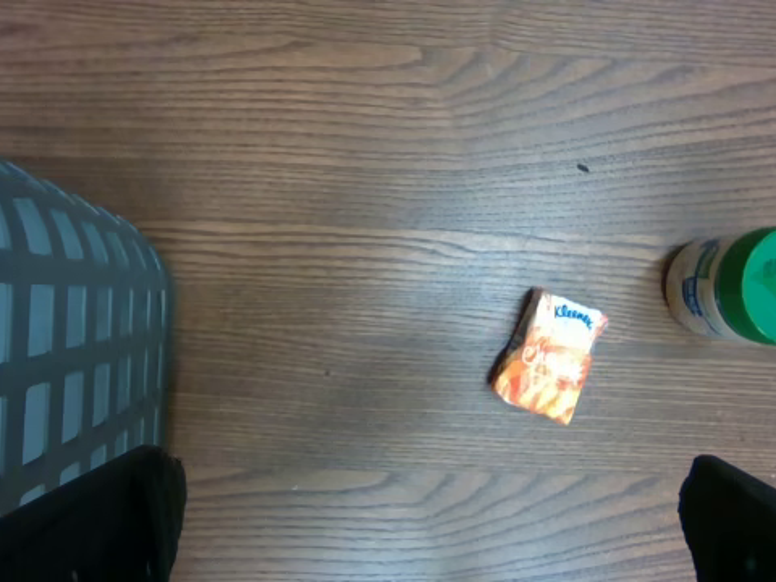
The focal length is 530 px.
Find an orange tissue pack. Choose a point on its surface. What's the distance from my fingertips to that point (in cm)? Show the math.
Where the fingertips would meet: pixel (423, 478), depth: about 9.5 cm
Orange tissue pack: pixel (547, 358), depth: about 32.5 cm
Forward = object depth - fingertip depth = 32.5 - 9.5 = 23.0 cm
Right of the fingertips: about 7.4 cm
Down from the fingertips: about 0.7 cm
Total distance = sqrt(forward^2 + right^2 + down^2) = sqrt(23.0^2 + 7.4^2 + 0.7^2) = 24.2 cm
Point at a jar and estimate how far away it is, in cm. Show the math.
Position in the image: (762, 285)
Opposite edges: (763, 228), (763, 343)
Apparent span = 343 - 228 = 115 px
Actual span: about 6.2 cm
Distance from the camera = focal length * actual span / apparent span = 530 * 6.2 / 115 = 28.6 cm
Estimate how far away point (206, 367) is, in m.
0.347
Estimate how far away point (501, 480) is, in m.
0.357
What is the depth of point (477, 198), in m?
0.353
